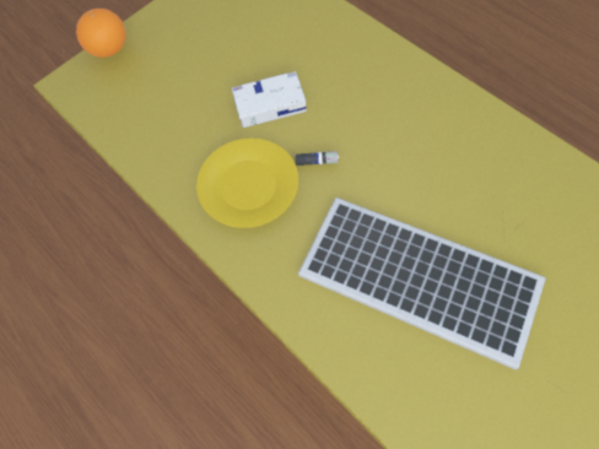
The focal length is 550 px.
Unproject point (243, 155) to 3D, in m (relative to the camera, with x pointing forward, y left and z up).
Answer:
(0.862, 0.088, 0.109)

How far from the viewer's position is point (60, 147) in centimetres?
174.8

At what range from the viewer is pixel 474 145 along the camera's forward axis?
858mm

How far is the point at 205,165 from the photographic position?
0.85 metres

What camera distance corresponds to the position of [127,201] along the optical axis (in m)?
1.65

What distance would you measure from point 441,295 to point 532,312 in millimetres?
115

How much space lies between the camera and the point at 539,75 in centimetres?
177.2

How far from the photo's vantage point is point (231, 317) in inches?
58.47

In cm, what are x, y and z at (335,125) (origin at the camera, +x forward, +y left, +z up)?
(88.6, -5.8, 15.9)

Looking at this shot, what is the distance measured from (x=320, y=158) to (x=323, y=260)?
0.17 m

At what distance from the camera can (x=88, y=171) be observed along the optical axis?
1705 mm

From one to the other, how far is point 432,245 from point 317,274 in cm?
16.4

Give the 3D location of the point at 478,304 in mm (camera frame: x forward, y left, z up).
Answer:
(736, -232, -104)

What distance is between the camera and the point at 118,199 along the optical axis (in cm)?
165.6

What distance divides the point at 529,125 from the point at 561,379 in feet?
1.25

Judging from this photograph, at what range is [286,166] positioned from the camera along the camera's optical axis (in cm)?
84.4

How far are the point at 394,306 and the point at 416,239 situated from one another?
10.2 centimetres

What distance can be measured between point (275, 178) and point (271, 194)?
0.092 ft
